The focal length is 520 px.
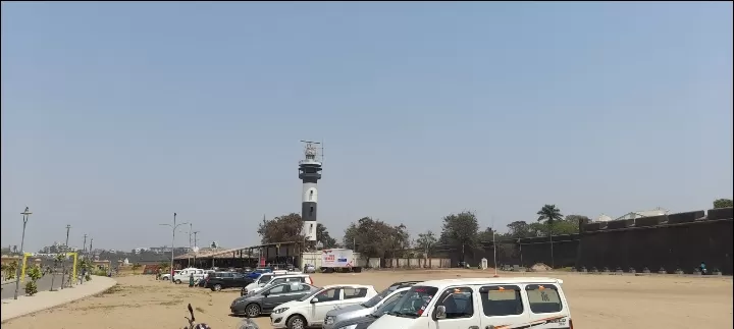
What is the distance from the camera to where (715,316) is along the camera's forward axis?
17.1 metres

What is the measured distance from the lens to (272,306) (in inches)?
845

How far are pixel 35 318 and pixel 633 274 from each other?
89.2ft

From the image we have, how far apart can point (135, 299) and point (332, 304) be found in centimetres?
2008

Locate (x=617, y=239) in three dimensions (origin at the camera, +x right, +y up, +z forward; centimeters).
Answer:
(1548, -466, 3188)

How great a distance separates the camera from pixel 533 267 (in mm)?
79062

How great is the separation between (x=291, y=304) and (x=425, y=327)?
9230mm

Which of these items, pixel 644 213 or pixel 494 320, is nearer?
pixel 494 320

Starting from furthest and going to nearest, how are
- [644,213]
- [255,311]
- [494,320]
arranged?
1. [644,213]
2. [255,311]
3. [494,320]

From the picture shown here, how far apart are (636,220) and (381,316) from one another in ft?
64.4

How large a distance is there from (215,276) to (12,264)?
44.8 m

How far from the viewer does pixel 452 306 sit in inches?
354

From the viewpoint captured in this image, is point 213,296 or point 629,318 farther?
point 213,296

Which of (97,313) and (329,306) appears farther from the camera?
(97,313)

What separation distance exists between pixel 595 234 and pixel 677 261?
43935 millimetres

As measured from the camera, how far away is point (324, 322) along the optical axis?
49.2 ft

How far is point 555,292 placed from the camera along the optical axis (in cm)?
948

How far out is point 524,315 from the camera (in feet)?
29.7

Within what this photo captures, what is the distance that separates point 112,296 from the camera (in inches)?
1395

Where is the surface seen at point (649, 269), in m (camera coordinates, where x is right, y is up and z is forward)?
(8.42, -3.13, 15.34)

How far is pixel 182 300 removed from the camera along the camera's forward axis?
30.5 metres

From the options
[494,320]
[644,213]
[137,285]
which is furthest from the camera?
[644,213]

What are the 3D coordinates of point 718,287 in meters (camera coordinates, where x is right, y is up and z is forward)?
(4.80, -1.69, 7.05)
